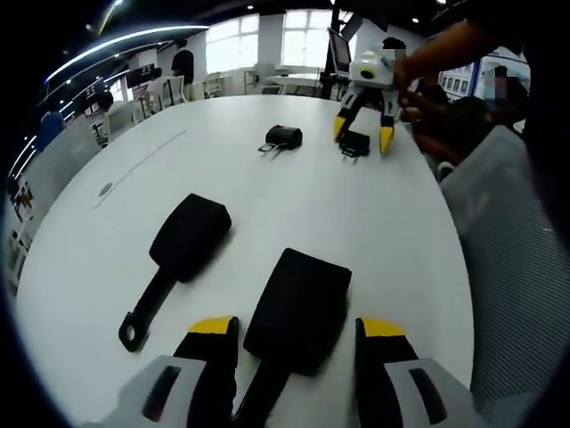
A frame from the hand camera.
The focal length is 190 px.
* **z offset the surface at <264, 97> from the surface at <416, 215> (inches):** 15.5
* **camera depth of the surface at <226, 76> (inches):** 118.1
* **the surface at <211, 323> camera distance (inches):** 3.5
